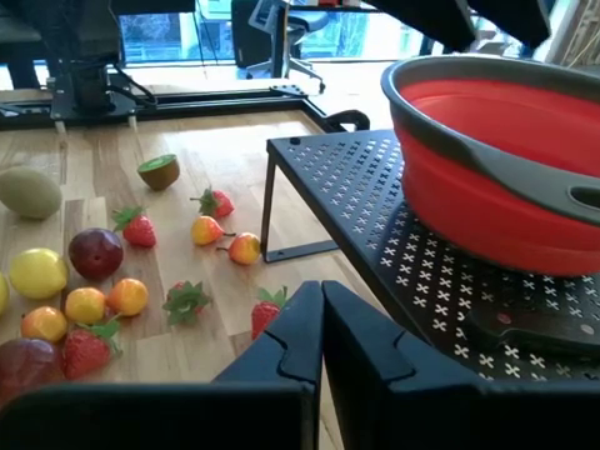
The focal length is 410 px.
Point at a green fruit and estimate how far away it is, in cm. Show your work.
Pixel: (28, 193)
Opposite edges: (18, 213), (38, 173)
Apparent size = sqrt((38 - 18)**2 + (213 - 173)**2) = 45 px
True size ~ 4.8 cm
Depth = focal length * true size / apparent size = 410 * 4.8 / 45 = 43.7 cm
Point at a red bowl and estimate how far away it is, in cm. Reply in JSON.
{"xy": [514, 105], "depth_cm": 31.3}
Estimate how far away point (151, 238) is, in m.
0.42
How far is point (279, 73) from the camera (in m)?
2.83
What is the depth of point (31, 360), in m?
0.27
